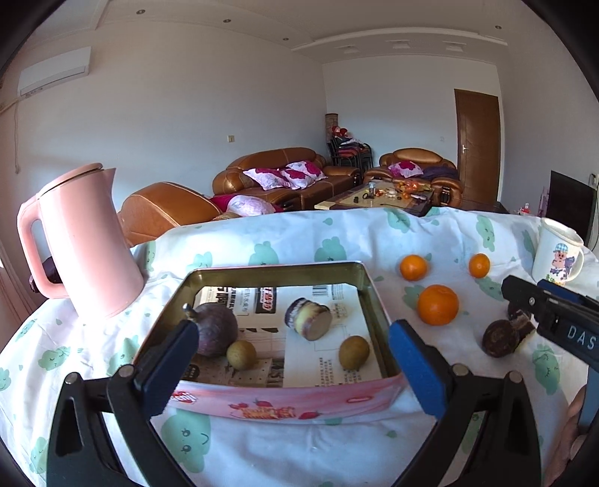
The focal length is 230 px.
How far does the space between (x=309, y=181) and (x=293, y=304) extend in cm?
267.3

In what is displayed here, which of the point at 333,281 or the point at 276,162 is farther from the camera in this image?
the point at 276,162

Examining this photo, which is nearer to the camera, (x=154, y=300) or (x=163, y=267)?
(x=154, y=300)

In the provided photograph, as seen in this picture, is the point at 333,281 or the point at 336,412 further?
the point at 333,281

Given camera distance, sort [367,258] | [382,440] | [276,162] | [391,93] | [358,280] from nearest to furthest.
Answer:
1. [382,440]
2. [358,280]
3. [367,258]
4. [276,162]
5. [391,93]

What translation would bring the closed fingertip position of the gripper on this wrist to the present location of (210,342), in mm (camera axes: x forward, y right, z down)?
(39, -67, 35)

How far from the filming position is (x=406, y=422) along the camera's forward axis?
0.381 feet

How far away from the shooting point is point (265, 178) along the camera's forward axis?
7.626 ft

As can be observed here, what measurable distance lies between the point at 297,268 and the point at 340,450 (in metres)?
0.184

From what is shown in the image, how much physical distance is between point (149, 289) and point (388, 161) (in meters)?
3.986

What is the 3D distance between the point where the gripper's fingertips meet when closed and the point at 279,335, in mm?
96

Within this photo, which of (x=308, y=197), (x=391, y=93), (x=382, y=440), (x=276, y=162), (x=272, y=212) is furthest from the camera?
(x=391, y=93)

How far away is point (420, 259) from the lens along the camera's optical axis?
10.46 inches

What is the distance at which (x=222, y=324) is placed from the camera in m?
0.178

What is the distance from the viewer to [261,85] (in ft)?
8.640

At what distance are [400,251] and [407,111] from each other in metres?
4.346

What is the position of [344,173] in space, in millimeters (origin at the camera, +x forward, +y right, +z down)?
(3301, 801, -1270)

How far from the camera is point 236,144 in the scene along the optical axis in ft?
8.576

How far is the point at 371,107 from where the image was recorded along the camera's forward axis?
3.487 metres

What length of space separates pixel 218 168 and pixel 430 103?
376.1 cm

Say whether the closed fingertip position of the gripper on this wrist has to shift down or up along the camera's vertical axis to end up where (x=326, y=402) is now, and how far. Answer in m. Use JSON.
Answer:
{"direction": "down", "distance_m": 0.056}

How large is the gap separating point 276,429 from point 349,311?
0.144 m

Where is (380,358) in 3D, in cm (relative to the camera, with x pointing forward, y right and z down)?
(17.6, 7.7, 8.9)

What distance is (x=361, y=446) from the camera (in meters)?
0.108

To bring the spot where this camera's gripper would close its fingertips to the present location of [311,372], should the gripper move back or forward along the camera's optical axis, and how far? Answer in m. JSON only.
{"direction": "forward", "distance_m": 0.044}

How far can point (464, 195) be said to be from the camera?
3240 millimetres

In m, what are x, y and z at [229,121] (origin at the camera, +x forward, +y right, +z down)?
(2.441, -0.796, -1.684)
